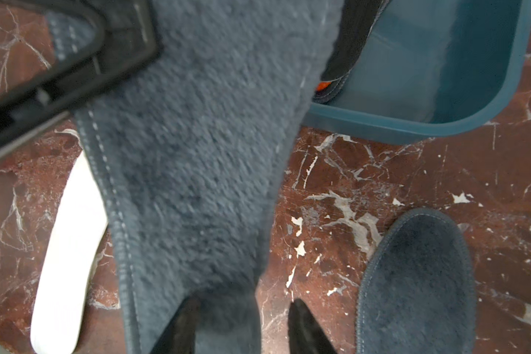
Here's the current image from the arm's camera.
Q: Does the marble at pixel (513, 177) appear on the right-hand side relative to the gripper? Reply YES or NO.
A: YES.
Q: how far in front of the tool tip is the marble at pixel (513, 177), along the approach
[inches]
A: 4.9
